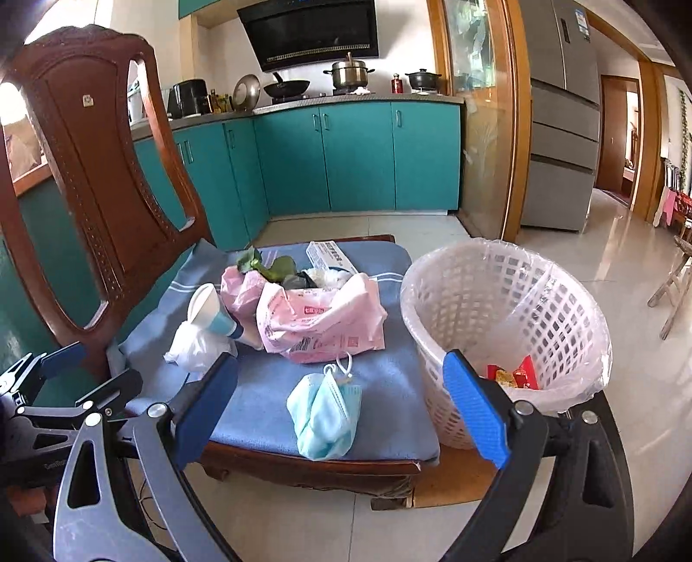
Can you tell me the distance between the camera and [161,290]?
0.484 m

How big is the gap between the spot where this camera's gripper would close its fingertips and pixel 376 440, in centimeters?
13.1

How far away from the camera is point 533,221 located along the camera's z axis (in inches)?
54.92

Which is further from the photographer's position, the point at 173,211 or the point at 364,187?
the point at 364,187

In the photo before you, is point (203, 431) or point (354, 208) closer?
point (203, 431)

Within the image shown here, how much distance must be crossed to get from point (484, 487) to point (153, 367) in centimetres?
53.1

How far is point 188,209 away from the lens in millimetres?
488

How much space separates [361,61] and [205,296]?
1823mm

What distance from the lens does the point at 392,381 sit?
0.254m

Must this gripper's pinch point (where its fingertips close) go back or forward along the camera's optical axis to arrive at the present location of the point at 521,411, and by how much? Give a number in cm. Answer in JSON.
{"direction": "back", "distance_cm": 6.6}

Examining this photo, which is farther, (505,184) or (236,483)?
(505,184)

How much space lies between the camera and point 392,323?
319 mm

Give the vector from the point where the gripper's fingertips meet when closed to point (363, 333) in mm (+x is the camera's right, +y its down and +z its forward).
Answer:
(21, 20, 149)

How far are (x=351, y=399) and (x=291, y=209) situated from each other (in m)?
1.658

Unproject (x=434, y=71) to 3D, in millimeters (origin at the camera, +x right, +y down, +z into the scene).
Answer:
(691, -1569, 1445)

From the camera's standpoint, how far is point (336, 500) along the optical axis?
45.6 centimetres

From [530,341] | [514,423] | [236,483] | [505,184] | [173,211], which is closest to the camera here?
[514,423]

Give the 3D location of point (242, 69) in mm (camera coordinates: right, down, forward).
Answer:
(-790, -1662, 1496)

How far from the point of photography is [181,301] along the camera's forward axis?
41.9cm

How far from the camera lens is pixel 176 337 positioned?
26.6 centimetres

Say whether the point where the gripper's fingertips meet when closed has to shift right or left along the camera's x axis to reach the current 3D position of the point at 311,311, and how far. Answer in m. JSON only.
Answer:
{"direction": "left", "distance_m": 0.034}

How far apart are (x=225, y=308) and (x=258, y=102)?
1832 millimetres

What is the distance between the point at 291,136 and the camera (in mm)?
1429

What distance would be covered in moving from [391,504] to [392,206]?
1.587 metres

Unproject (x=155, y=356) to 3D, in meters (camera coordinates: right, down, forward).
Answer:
(-0.274, 0.112, 0.308)

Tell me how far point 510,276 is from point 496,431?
0.392 m

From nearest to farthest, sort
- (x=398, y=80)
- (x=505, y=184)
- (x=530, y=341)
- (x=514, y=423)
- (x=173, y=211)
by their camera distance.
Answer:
(x=514, y=423), (x=530, y=341), (x=173, y=211), (x=505, y=184), (x=398, y=80)
